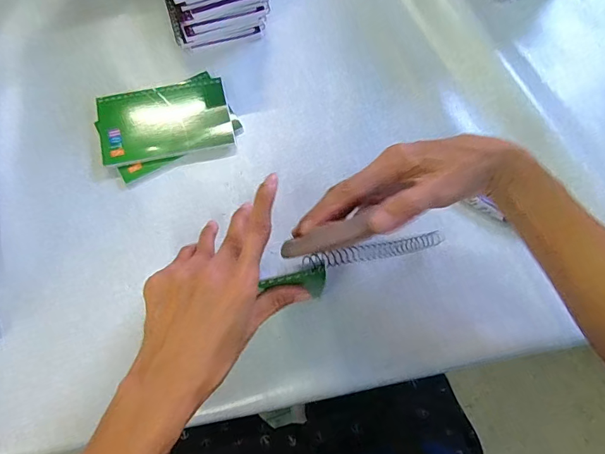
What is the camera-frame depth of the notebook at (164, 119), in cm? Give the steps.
Opposite edges: (99, 138), (229, 107)
Actual size parallel to the image plane ≈ 13.7 cm
Size in the image = √((229 − 99)² + (138 − 107)²) = 134 px
Focal length ≈ 420 px
Distance from the camera = focal length × actual size / size in the image = 420 × 13.7 / 134 = 42.9 cm
